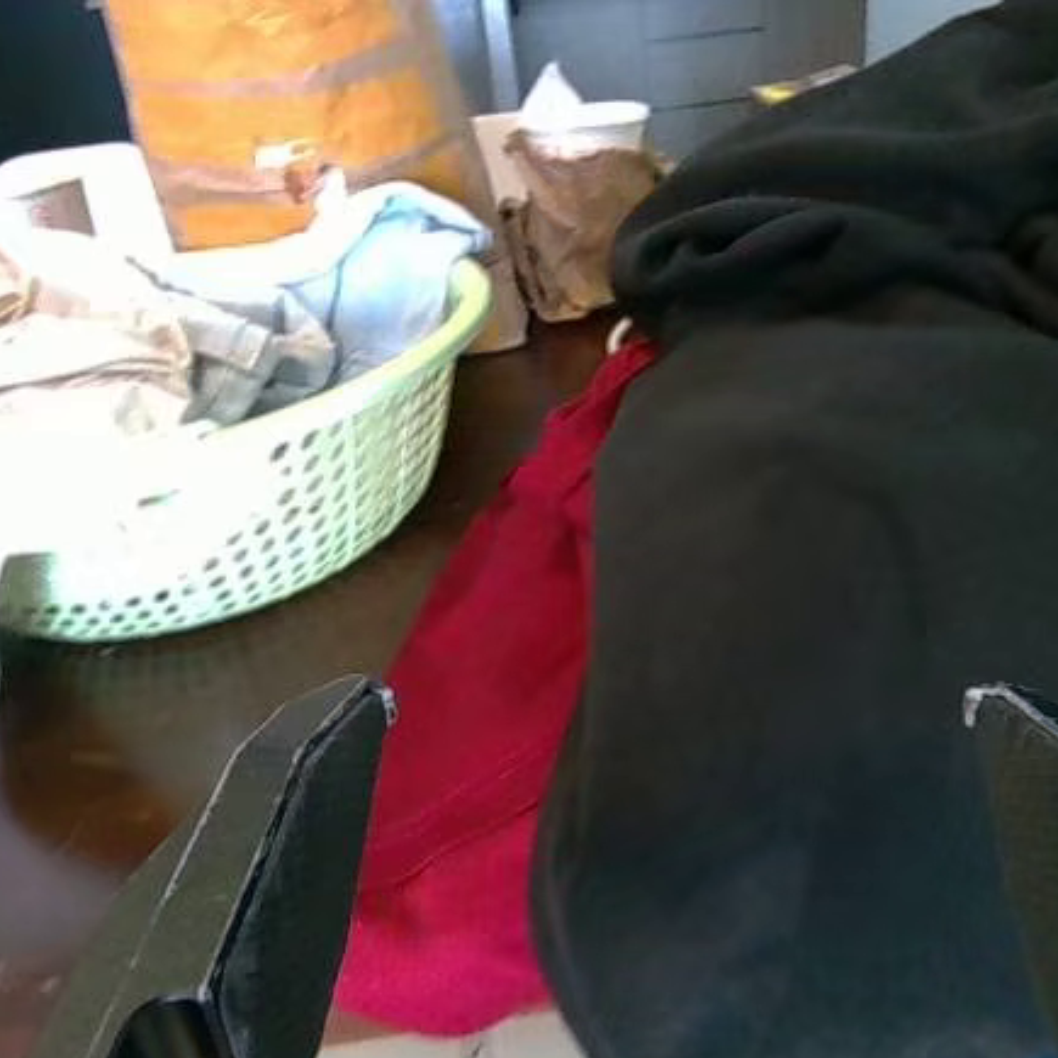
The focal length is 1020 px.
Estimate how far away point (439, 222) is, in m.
0.461
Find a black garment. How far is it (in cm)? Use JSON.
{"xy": [995, 412], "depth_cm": 21.0}
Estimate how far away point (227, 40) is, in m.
0.470
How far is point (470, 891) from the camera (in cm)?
22.2
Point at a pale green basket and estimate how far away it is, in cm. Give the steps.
Position in the image: (327, 473)
Edges: (44, 637), (450, 386)
Span in the image = sqrt((450 - 44)**2 + (637 - 386)**2) = 477 px
Real span ~ 17.8 cm
Distance from the camera = focal length * real span / span in the image = 1020 * 17.8 / 477 = 38.1 cm
